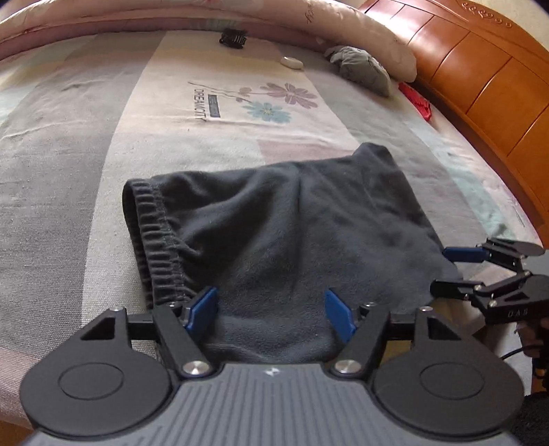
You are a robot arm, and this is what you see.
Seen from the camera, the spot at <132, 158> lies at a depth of 22.7 centimetres.
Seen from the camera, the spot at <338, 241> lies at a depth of 20.2 centimetres.
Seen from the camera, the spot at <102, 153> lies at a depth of 21.9 centimetres.
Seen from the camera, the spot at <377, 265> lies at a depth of 20.2 centimetres.
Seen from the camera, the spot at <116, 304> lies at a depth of 14.6 centimetres.
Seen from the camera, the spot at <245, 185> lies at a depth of 19.9 centimetres.
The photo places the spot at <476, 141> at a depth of 73.4 centimetres.
